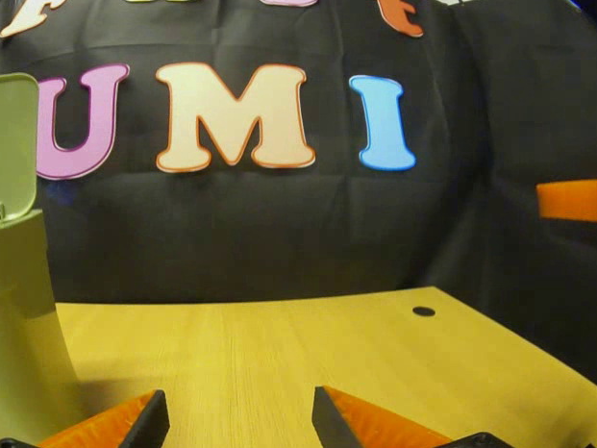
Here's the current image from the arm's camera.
Is the point at column 203, row 207 nearer the camera than the wooden desk near column 300, row 358, or is it the reverse?
Answer: It looks like the wooden desk near column 300, row 358 is nearer.
Between the point at column 17, row 186 and the point at column 341, row 428, what's closest to the camera?
Answer: The point at column 341, row 428 sits closer.
In this image, is the point at column 314, row 40 over 91 centimetres away from the camera?
Answer: no
The point at column 470, row 191 is how far from the camera in centimeters?
Answer: 79.3 centimetres or so.
